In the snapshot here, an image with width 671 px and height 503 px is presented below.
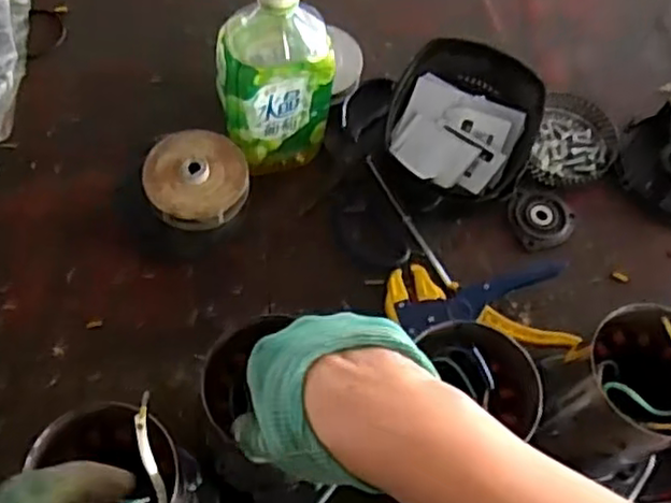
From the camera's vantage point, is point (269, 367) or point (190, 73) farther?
point (190, 73)

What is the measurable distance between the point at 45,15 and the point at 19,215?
0.25 metres

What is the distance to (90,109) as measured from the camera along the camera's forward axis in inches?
28.72

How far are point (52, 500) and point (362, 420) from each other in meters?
0.14

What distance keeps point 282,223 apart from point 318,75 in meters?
0.15

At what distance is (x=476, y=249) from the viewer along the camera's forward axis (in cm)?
70.4

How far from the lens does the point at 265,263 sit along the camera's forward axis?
0.68 meters

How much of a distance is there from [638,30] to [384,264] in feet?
1.41

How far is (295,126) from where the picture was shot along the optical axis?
2.186ft

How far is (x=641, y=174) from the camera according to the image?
74.3 cm

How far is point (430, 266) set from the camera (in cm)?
68.9

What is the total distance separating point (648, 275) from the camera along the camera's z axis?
0.70m

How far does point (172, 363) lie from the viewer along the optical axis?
0.62 meters

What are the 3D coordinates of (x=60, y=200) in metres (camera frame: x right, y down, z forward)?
(-0.267, -0.050, 0.687)

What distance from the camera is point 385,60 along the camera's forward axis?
0.80 meters

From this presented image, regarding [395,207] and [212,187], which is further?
[395,207]

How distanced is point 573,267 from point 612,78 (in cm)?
24.1

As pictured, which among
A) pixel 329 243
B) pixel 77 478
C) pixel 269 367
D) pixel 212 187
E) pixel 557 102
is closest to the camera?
pixel 77 478

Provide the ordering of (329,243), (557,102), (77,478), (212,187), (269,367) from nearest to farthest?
(77,478) < (269,367) < (212,187) < (329,243) < (557,102)

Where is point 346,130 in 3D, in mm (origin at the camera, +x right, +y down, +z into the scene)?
(11, -124, 742)

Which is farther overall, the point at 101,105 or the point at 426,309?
the point at 101,105

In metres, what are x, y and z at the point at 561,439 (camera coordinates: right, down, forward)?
(0.169, 0.140, 0.551)

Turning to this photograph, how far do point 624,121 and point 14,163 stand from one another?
0.63 metres
